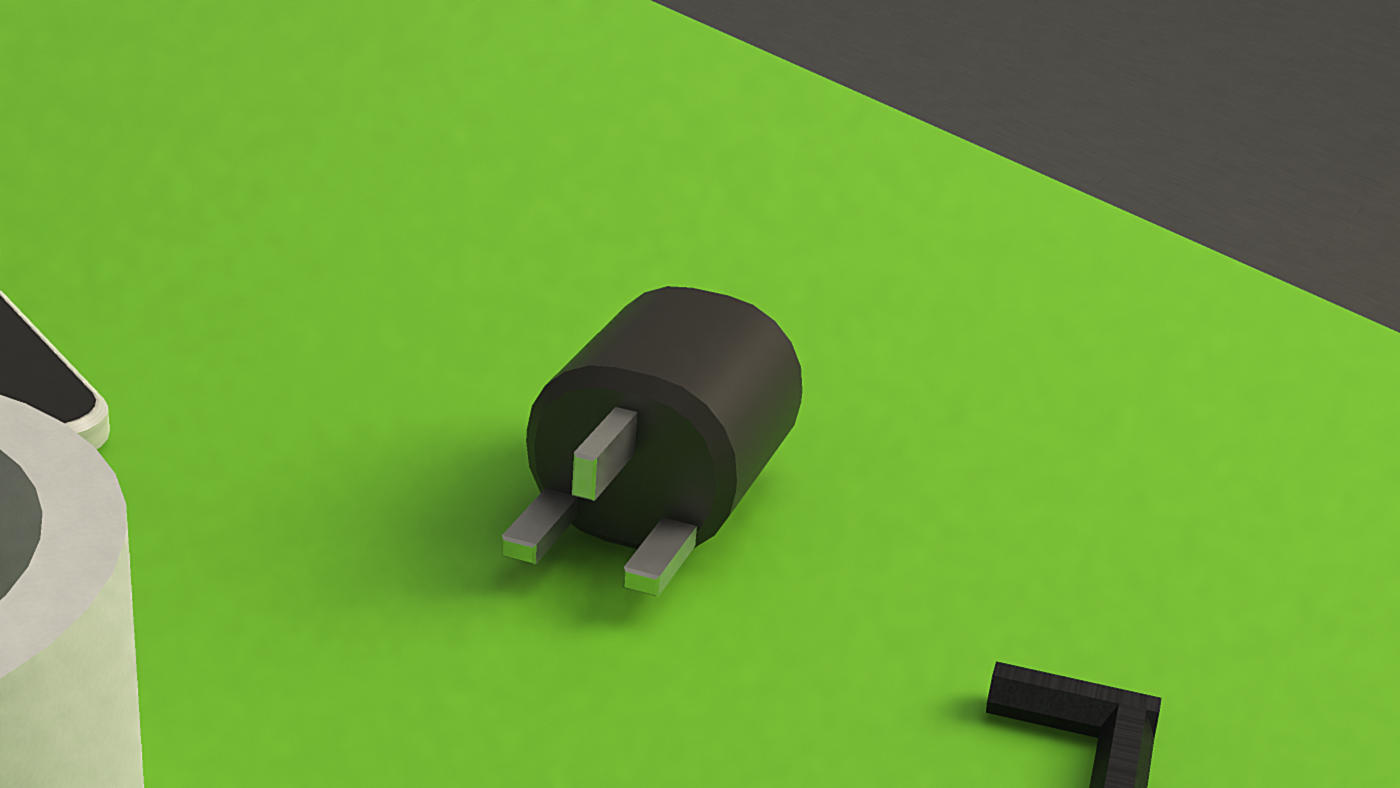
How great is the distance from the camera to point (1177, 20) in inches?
148.67

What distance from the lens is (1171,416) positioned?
41.7 centimetres

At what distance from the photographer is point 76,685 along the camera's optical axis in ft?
0.79

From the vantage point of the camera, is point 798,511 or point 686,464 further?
point 798,511

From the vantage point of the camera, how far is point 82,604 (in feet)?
0.79

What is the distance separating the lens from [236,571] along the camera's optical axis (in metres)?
0.34

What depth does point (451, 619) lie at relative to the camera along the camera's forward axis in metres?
0.33

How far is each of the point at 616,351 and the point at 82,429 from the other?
10.0 cm

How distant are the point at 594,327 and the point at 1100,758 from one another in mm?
172

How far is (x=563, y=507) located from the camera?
345 millimetres

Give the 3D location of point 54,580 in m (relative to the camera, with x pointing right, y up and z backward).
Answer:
(-0.079, -0.023, -0.245)

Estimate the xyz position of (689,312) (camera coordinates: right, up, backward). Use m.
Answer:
(-0.002, 0.015, -0.362)

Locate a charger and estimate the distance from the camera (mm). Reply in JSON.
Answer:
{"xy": [658, 429], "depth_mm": 339}

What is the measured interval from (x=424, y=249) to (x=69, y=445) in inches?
7.71

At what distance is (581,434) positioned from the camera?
34.4cm

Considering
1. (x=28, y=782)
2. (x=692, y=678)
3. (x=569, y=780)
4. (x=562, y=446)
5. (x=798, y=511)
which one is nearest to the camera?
(x=28, y=782)

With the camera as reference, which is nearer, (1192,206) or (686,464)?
(686,464)

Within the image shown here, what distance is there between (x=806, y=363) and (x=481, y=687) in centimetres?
13.6
